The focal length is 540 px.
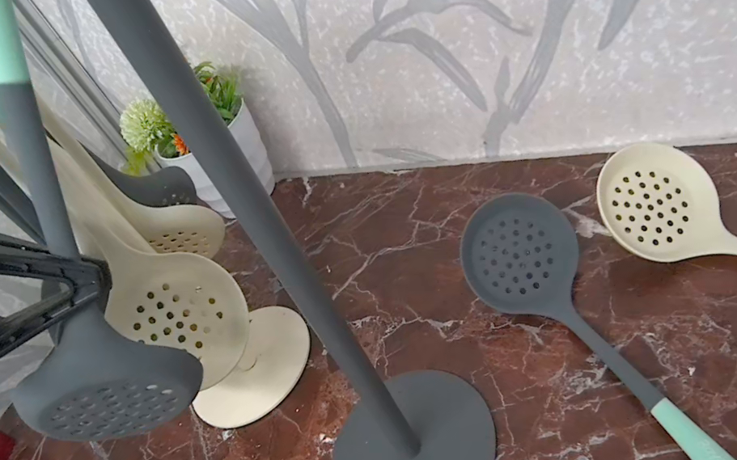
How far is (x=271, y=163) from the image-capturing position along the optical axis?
2.695 feet

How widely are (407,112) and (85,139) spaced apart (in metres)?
0.52

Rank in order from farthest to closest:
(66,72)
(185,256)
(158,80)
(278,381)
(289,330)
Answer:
(66,72) > (289,330) > (278,381) > (185,256) > (158,80)

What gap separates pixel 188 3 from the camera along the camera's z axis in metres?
0.71

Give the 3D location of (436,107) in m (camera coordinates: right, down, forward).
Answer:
(0.082, -0.130, 0.668)

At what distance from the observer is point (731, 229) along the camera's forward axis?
450 millimetres

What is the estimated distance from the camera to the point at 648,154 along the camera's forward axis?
479 millimetres

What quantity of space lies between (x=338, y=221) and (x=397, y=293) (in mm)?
156

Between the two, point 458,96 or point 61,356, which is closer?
point 61,356

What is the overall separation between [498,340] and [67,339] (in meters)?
0.33

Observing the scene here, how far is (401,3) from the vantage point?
60.3cm

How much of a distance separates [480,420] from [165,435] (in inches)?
13.08

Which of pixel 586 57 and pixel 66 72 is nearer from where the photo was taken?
pixel 586 57

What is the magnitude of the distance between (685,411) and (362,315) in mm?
301

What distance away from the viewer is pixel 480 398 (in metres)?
0.43

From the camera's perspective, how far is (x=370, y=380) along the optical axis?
356mm

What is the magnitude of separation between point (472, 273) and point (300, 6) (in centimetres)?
35.9

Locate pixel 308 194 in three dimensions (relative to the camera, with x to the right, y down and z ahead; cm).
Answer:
(-7.9, -4.0, 75.0)

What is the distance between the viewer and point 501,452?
39.6 cm

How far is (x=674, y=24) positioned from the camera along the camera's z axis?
509 millimetres

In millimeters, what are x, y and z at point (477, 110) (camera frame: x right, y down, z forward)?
(127, -124, 646)

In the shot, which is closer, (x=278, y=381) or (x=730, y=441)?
(x=730, y=441)

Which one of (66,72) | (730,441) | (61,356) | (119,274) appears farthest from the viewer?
(66,72)
